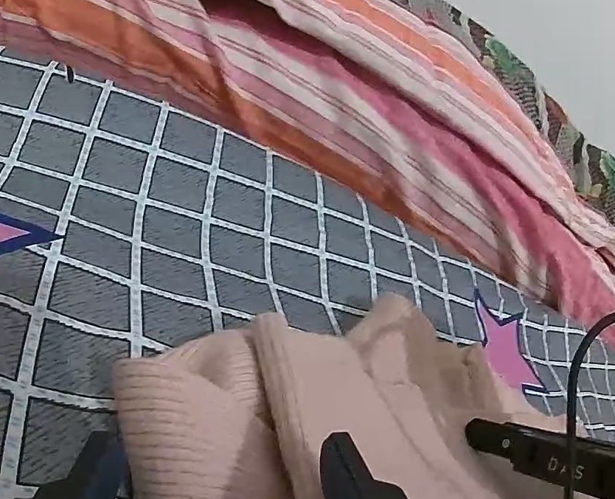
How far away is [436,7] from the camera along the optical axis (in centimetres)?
50.6

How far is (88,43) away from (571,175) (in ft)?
2.120

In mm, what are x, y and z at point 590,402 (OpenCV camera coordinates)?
(333, 152, 425)

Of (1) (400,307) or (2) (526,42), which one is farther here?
(2) (526,42)

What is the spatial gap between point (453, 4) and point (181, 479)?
645mm

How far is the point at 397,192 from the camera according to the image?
41.0 centimetres

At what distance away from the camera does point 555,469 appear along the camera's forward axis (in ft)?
0.552

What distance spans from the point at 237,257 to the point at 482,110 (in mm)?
291

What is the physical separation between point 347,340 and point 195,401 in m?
0.138

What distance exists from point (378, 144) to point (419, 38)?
12.7 cm

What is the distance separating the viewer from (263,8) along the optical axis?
1.119 ft

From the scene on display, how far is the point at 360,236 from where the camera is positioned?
34.8 centimetres

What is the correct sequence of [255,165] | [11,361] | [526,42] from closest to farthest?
[11,361] < [255,165] < [526,42]

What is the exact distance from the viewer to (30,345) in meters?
0.140

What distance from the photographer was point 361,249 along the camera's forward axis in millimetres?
342

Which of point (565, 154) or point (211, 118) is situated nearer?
point (211, 118)

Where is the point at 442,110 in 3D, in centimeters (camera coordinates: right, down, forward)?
(12.5, -12.7, 38.8)

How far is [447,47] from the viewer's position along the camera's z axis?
42.9cm

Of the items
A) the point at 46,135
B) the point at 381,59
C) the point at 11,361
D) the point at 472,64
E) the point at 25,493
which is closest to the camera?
the point at 25,493

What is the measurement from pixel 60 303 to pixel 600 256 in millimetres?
625

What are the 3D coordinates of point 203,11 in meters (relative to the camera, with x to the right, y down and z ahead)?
(-0.073, -0.196, 0.325)

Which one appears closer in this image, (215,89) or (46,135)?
(46,135)

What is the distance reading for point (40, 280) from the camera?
0.169 metres
